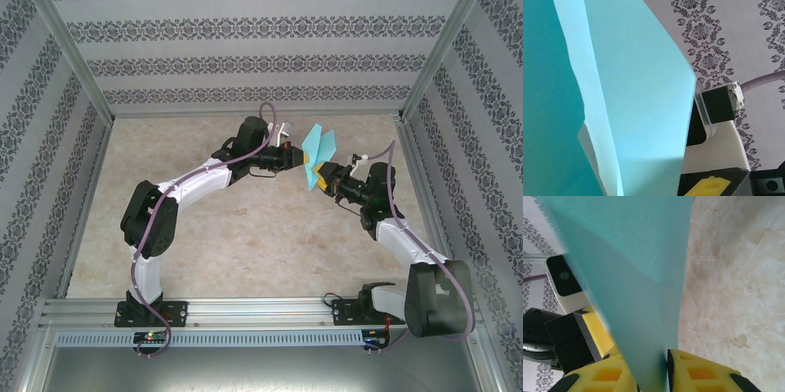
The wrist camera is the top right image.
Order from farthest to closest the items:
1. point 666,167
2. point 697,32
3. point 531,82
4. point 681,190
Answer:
point 697,32
point 681,190
point 666,167
point 531,82

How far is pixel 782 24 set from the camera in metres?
0.500

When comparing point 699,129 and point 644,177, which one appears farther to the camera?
point 699,129

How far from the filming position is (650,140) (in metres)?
0.125

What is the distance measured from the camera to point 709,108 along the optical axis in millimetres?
196

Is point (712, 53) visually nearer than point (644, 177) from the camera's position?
No

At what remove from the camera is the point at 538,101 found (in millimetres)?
107

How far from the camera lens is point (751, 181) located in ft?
0.567

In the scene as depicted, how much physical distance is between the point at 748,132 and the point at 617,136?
1.690 feet

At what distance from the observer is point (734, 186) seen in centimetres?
13.5

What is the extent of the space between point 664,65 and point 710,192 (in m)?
0.065

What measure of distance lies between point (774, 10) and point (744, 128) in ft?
0.739

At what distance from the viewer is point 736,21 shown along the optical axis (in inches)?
20.23

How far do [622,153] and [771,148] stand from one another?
0.535 metres

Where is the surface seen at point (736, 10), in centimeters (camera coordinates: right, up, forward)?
(14.0, 15.0, 50.8)

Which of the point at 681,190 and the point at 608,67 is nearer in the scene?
the point at 608,67

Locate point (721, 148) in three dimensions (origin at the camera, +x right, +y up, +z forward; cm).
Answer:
(4.8, -3.6, 20.2)

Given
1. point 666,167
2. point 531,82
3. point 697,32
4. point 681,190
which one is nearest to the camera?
point 531,82

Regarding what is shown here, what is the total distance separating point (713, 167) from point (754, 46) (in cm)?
37.3

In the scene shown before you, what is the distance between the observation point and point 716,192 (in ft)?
0.437

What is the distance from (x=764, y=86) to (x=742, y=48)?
0.082 m

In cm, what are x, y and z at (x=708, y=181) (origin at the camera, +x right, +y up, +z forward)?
(3.0, -4.6, 15.1)

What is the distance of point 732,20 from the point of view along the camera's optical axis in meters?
0.515
